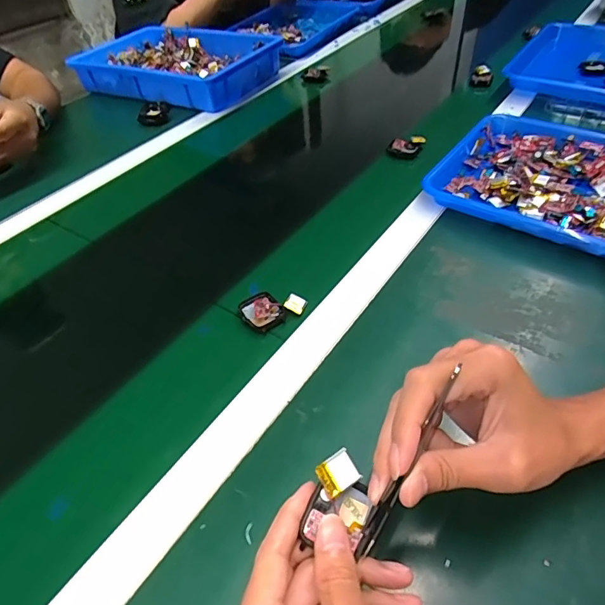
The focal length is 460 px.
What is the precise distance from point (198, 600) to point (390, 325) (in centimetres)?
26.4

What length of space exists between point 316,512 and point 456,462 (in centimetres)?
8.3

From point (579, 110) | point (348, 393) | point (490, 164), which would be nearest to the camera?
point (348, 393)

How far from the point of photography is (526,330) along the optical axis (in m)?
0.425

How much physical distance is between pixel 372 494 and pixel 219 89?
745mm

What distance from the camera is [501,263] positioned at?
1.643ft

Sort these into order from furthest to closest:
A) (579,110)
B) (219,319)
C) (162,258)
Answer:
(162,258) > (579,110) > (219,319)

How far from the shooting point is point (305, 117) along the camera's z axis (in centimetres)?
238.3

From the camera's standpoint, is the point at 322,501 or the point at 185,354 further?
the point at 185,354

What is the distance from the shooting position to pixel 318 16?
1183 mm

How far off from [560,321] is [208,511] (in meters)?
0.348

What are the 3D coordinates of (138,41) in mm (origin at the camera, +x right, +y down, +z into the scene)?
(-357, -569, 1004)

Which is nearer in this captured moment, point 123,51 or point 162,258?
point 123,51

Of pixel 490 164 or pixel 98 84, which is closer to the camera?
pixel 490 164

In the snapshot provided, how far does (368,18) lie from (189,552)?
4.174 feet

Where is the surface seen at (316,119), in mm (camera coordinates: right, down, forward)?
(71, -949, 2389)

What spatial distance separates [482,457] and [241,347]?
0.803ft

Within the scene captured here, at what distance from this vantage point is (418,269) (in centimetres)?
48.6

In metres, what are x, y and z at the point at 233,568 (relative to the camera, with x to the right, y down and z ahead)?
(-0.045, 0.174, 0.301)

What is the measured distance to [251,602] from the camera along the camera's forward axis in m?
0.216

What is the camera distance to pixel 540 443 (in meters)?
0.253

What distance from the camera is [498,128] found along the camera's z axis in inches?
25.78

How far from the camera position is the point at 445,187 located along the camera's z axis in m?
0.590
